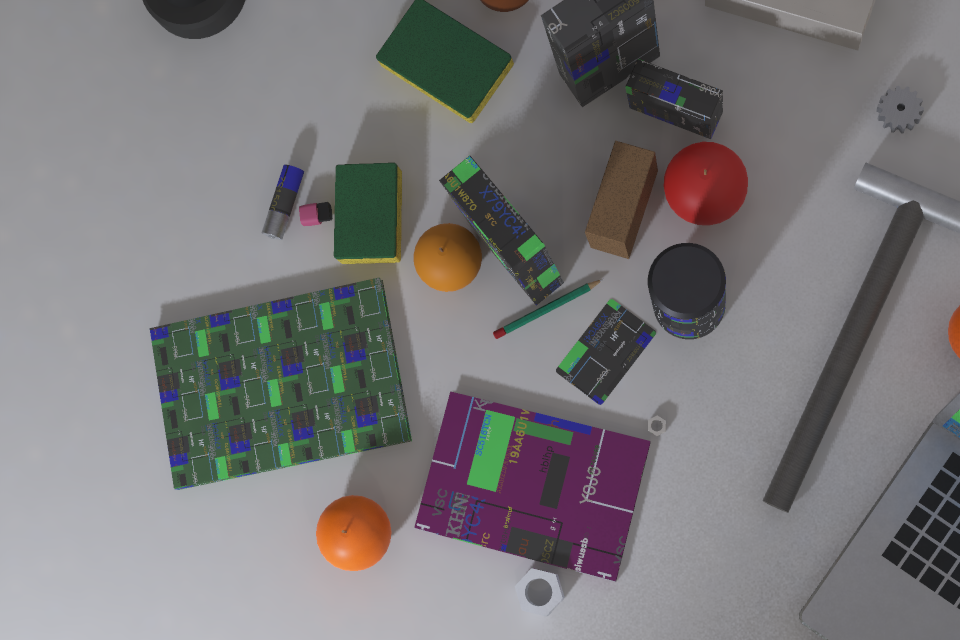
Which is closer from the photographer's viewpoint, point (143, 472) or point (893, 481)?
point (893, 481)

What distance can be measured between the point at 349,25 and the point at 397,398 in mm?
375

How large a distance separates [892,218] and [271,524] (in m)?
0.64

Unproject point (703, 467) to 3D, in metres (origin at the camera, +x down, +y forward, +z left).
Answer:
(0.134, 1.438, -0.202)

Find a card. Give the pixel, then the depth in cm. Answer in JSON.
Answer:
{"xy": [605, 351], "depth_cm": 146.8}

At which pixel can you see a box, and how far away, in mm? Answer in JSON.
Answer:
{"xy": [600, 42], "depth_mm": 1381}

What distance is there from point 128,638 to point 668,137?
0.69 m

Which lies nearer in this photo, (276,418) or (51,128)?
(276,418)

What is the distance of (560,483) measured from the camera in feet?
4.74

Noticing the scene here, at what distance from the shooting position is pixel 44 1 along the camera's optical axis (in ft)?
5.29

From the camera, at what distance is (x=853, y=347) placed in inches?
55.54

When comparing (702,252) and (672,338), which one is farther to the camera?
(672,338)

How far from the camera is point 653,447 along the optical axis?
1447 mm

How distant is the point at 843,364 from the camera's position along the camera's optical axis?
4.623 ft

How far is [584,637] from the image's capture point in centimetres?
142.9

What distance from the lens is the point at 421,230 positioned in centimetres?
151.4

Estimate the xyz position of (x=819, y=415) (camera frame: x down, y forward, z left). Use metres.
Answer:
(0.084, 1.405, -0.300)

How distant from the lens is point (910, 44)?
1473 millimetres

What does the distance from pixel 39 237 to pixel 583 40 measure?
0.59m
